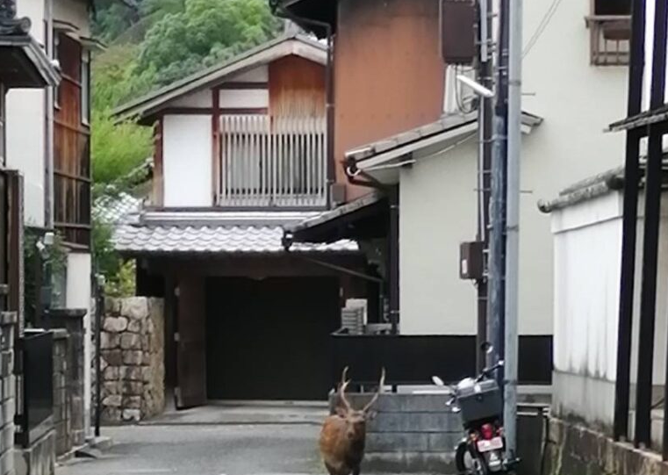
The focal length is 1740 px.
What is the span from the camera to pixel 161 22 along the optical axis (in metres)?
58.6

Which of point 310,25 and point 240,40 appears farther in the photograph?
point 240,40

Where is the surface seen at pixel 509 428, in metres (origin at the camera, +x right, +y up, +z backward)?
(1.99, -2.17, -19.69)

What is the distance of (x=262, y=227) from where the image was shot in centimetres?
3836

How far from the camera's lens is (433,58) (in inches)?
1204

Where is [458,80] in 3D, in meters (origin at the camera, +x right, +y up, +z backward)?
(1.74, 2.19, -24.22)

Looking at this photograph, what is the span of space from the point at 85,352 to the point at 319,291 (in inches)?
433

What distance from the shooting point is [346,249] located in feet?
120

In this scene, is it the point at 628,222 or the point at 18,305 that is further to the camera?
the point at 18,305

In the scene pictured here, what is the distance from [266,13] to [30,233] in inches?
1324

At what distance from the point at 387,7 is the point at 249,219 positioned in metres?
9.51

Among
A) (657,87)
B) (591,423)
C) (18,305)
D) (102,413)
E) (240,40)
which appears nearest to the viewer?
(657,87)

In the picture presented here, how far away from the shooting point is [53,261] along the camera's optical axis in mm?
29004

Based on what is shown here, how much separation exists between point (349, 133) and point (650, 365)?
58.4 ft

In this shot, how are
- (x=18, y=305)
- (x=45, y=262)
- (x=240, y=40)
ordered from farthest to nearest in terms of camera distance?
1. (x=240, y=40)
2. (x=45, y=262)
3. (x=18, y=305)

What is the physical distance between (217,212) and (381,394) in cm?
1765

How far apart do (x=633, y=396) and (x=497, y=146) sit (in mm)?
4985

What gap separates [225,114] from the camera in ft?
129

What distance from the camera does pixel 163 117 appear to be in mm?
39484

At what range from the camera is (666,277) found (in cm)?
1558

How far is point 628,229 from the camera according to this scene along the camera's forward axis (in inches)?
579

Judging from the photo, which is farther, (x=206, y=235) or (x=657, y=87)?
(x=206, y=235)

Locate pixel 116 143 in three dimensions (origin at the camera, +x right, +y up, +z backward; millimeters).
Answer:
(-4864, 2100, -38984)
